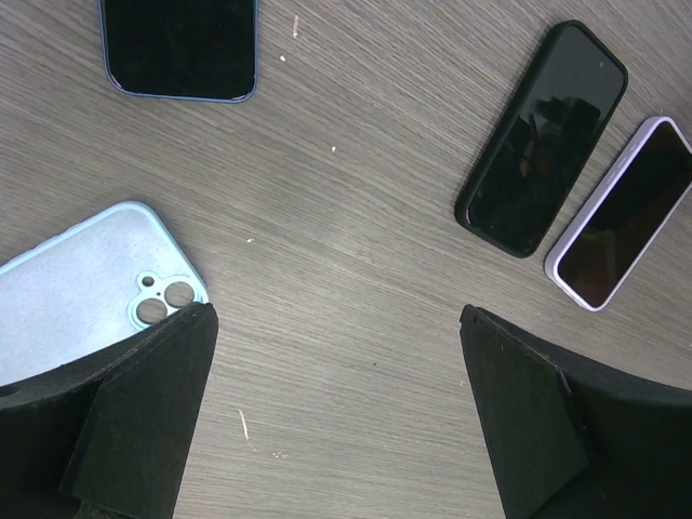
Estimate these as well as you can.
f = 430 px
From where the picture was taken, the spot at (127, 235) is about 0.222 m away.
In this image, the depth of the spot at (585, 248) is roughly 0.325 m.
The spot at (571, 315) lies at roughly 0.357 m from the camera.
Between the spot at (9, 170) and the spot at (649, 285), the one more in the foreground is the spot at (9, 170).
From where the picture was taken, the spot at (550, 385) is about 0.087 m away.
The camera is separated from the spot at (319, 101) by 0.240 m.
